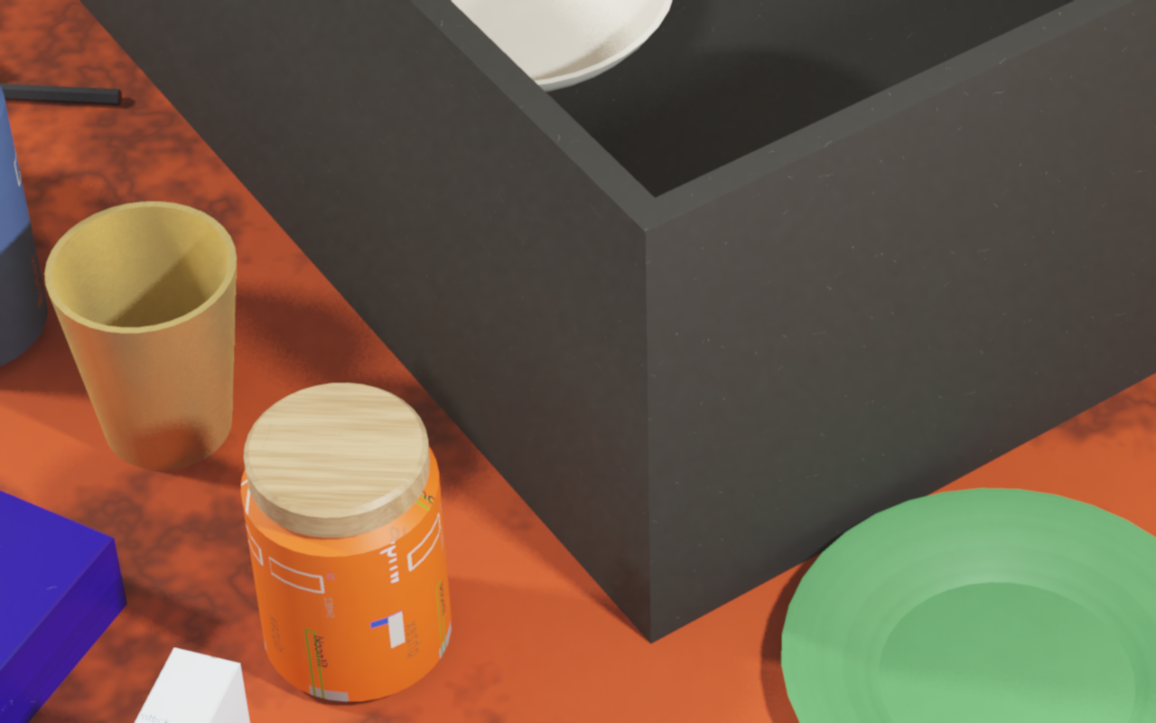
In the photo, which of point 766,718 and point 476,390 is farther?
point 476,390

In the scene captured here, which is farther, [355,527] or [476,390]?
[476,390]

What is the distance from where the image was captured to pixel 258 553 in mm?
1129

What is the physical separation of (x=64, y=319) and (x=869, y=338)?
319mm

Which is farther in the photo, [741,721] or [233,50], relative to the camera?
[233,50]

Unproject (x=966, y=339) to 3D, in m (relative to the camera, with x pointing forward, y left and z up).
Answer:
(1.188, -0.152, 0.009)

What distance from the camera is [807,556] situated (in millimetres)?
1217

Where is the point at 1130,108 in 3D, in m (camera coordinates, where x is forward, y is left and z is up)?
(1.156, -0.210, 0.096)

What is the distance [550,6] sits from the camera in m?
1.360

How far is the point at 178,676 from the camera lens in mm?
1088

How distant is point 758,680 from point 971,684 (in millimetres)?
82

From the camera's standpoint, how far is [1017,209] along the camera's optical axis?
115.4 centimetres

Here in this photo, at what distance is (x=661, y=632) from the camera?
1.189 metres

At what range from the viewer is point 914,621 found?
46.83 inches

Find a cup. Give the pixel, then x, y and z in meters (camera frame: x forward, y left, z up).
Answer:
(162, 367), at (1.208, 0.166, -0.002)

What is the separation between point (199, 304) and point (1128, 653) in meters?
0.406

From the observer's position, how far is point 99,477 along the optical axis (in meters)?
1.260

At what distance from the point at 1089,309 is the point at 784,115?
0.758ft
